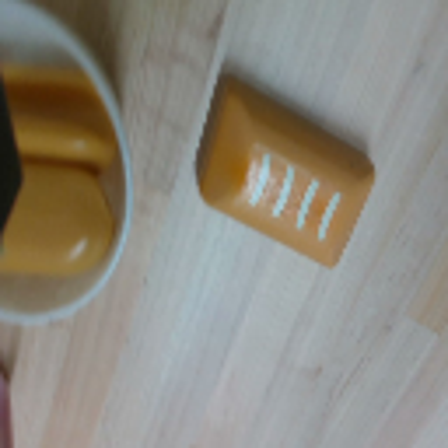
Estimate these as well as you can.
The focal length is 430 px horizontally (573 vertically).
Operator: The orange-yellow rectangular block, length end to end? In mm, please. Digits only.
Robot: 85
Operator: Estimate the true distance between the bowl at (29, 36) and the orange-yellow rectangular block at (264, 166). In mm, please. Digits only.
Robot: 126
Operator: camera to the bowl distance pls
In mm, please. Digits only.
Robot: 215
